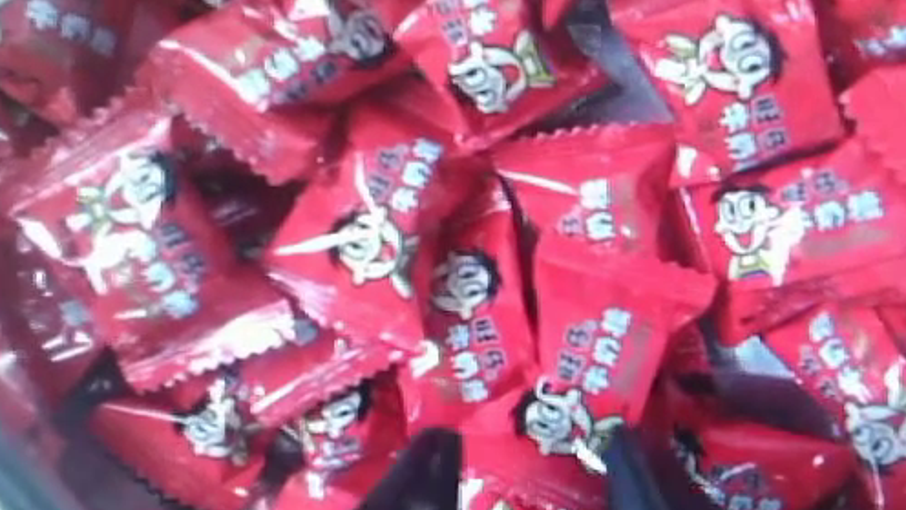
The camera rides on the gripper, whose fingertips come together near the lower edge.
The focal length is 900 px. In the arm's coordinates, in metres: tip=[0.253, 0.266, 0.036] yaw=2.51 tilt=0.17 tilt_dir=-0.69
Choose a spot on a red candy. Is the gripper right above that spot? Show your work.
Red candy: at (718, 24)
Going straight down, the gripper lands at: (554, 421)
Gap right in the picture ≈ 0.019 m
Gap up in the picture ≈ 0.057 m
Picture right, in the arm's axes = (cos(yaw), sin(yaw)) = (cos(2.51), sin(2.51)) = (-0.807, 0.590)
Picture up, in the arm's axes = (-sin(yaw), cos(yaw)) = (-0.590, -0.807)
Move = gap right × picture right + gap up × picture up = 0.019 × (-0.807, 0.590) + 0.057 × (-0.590, -0.807) = (-0.049, -0.035) m
New position = tip + move = (0.253, 0.266) + (-0.049, -0.035) = (0.204, 0.231) m
Distance to move = √((-0.049)² + (-0.035)²) = 0.060 m
Lined up (within 0.02 m)? 0.060 ≥ 0.02, so no
